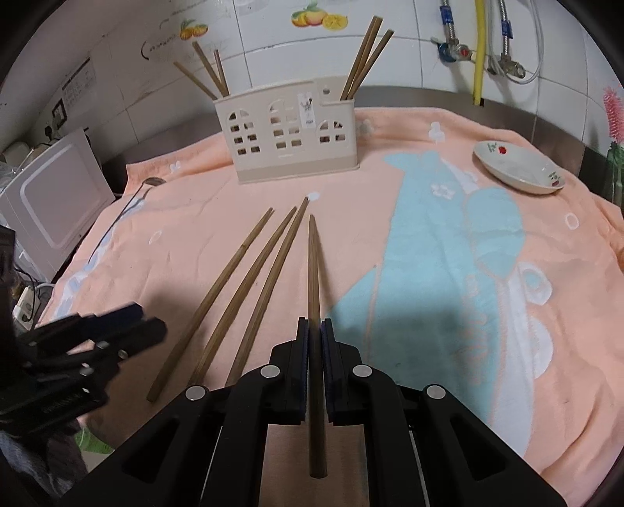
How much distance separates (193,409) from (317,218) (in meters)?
0.23

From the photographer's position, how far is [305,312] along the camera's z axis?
17.8 cm

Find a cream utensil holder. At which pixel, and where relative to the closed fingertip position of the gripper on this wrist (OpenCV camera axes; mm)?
(293, 137), offset (-26, -213, 167)

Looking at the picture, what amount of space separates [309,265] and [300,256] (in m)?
0.03

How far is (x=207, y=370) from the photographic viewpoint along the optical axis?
152 mm

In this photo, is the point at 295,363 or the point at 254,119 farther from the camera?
the point at 254,119

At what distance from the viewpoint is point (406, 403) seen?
63 mm

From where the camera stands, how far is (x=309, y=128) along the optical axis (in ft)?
0.94

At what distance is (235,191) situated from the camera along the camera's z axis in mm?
339

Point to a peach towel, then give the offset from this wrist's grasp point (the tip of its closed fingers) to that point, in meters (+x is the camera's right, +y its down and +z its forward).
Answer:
[218, 242], offset (-0.105, -0.062, 0.126)

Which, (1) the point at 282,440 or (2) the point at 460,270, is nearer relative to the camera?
(1) the point at 282,440

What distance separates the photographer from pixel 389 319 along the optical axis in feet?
0.54

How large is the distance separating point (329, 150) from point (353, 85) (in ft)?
0.34

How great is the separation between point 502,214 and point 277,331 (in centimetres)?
28.8

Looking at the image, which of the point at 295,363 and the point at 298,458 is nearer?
the point at 295,363

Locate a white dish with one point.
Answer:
(519, 172)

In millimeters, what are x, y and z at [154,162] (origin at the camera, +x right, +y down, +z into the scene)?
(-369, -241, 439)

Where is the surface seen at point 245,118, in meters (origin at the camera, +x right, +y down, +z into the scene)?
(-0.091, -0.201, 0.277)

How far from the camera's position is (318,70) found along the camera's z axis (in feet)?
1.10

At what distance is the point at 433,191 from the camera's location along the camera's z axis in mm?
272
